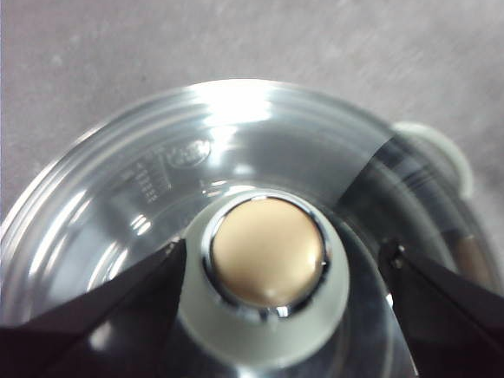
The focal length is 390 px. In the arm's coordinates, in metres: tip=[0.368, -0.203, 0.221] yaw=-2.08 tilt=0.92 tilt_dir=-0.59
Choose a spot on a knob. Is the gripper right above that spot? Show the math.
Knob: at (267, 261)
Going straight down, the gripper lands at: (282, 256)
Offset right in the picture ≈ -0.005 m
Offset up in the picture ≈ -0.002 m
Picture right, in the arm's axes = (cos(yaw), sin(yaw)) = (cos(-2.08), sin(-2.08)) = (-0.487, -0.873)
Picture up, in the arm's axes = (-sin(yaw), cos(yaw)) = (0.873, -0.487)
Move = offset right × picture right + offset up × picture up = -0.005 × (-0.487, -0.873) + (-0.002) × (0.873, -0.487) = (0.001, 0.005) m
Goal = tip + move = (0.368, -0.203) + (0.001, 0.005) = (0.369, -0.198) m
Length of the move = √(0.001² + 0.005²) = 0.005 m
Lined up (within 0.02 m)? 0.005 < 0.02, so yes
